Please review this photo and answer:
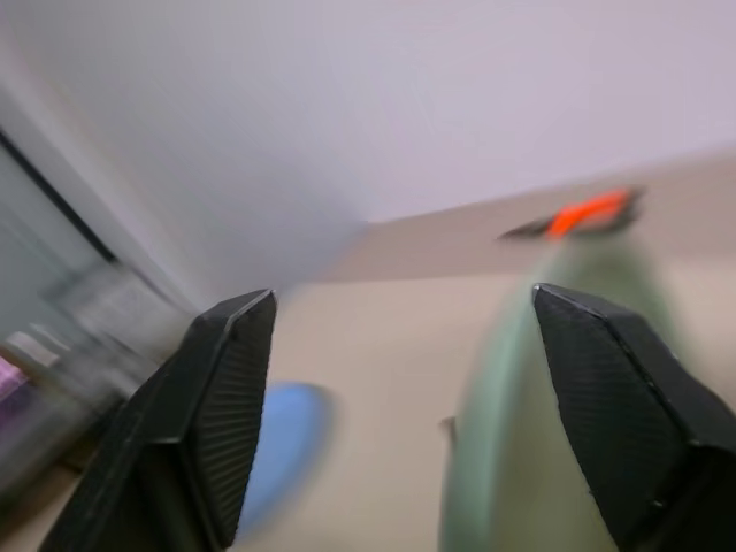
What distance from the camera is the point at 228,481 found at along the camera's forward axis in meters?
0.070

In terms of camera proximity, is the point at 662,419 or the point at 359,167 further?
the point at 359,167

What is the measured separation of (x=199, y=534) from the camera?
0.064 m

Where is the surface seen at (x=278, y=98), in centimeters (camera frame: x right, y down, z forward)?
(-15.4, -32.7, 83.4)

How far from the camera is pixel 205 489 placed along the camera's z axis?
6.3 centimetres

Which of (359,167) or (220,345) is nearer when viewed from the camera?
(220,345)

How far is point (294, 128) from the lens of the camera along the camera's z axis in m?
0.858

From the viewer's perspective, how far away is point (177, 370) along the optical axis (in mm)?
65

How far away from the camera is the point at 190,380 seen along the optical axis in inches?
2.52

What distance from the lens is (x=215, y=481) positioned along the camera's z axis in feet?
0.217

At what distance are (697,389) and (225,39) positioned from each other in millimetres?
915

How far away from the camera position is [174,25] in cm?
84.0

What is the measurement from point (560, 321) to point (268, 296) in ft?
0.197

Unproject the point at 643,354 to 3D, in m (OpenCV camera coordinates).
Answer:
(0.043, 0.012, 0.068)

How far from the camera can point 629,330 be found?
0.073 m

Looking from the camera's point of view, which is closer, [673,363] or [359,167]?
[673,363]

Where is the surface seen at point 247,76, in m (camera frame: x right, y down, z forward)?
(-0.212, -0.369, 0.835)

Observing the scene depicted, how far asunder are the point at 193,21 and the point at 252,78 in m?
0.144

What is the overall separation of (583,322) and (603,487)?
2.7 cm

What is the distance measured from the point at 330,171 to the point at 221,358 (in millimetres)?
844
